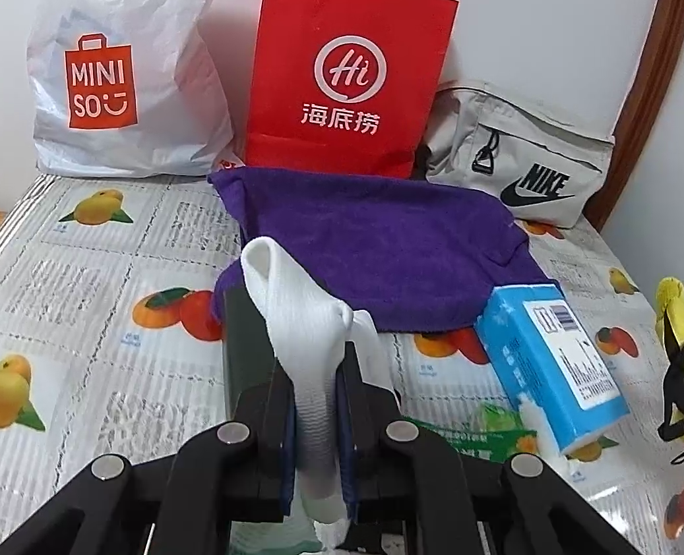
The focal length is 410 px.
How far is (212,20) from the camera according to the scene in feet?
1.50

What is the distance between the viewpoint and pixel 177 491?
0.186ft

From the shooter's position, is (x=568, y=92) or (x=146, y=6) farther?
(x=568, y=92)

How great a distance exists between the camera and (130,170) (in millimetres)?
408

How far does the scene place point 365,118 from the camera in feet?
1.55

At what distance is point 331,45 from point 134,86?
22.2cm

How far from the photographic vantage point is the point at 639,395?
36.6cm

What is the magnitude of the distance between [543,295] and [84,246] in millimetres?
445

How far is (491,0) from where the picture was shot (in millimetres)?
486

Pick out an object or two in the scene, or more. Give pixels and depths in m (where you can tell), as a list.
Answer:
- green packet (479, 436): 0.276 m
- white Miniso bag (123, 57): 0.304 m
- blue tissue box (552, 365): 0.291 m
- grey Nike bag (524, 168): 0.524 m
- white glove (305, 320)
- purple towel (385, 249): 0.439 m

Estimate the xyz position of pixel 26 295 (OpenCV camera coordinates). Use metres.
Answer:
(-0.274, 0.021, 0.276)

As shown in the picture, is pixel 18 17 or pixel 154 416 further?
pixel 18 17

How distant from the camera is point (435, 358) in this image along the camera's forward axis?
1.141 feet

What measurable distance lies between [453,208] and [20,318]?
50.8 cm

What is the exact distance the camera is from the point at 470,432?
292 millimetres

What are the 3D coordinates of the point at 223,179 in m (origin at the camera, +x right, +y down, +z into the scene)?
(-0.125, -0.104, 0.410)

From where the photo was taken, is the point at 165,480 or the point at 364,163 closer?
the point at 165,480

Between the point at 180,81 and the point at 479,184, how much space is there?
0.41 metres
